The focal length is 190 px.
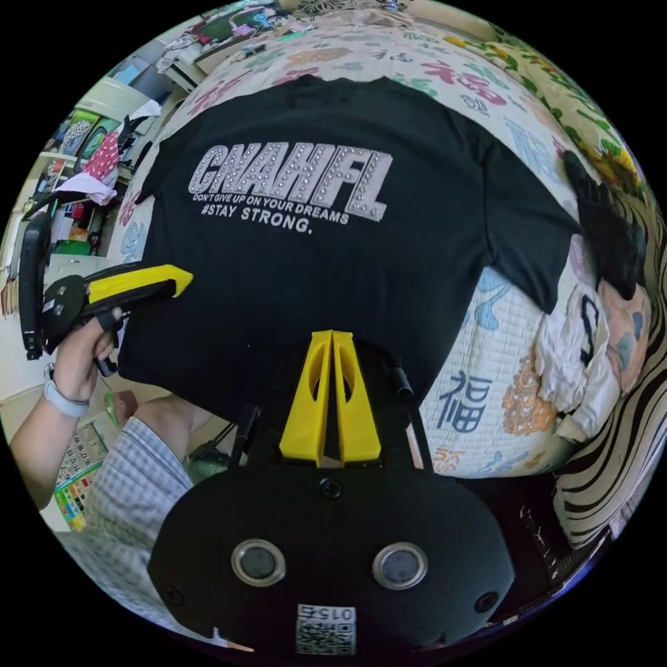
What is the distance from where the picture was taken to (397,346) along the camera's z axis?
0.226 m

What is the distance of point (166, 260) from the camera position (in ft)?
0.850

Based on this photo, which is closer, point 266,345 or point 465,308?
point 465,308

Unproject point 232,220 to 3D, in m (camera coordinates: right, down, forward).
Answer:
(-0.151, -0.172, 0.233)

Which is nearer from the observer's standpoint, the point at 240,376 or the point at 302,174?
the point at 302,174

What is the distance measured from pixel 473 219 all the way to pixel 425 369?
201mm

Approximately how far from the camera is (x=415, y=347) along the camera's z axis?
8.78 inches

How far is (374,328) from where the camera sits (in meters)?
0.228

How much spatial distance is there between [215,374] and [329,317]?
213 mm

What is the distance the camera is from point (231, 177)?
221mm

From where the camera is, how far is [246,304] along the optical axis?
0.250m

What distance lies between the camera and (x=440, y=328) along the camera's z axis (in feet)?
0.701

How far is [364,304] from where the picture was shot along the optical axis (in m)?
0.225

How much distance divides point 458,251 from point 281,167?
0.873 ft

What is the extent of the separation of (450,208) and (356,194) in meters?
0.119

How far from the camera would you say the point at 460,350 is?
0.215 m

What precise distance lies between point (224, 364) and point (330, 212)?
0.867 feet

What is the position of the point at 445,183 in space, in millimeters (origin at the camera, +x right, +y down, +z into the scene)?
(141, -197, 177)

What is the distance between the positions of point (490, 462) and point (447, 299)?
0.956ft

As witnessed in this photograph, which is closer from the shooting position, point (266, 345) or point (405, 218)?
point (405, 218)

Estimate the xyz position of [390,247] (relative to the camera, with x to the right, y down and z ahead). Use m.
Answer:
(0.064, -0.105, 0.208)
